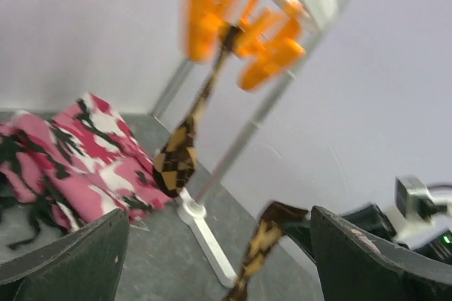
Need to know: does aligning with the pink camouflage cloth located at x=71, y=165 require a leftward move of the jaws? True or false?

True.

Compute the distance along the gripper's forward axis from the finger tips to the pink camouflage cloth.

Approximately 10.3 in.

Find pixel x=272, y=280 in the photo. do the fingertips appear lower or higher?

Higher.

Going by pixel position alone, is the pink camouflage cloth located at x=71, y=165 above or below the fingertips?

Above.

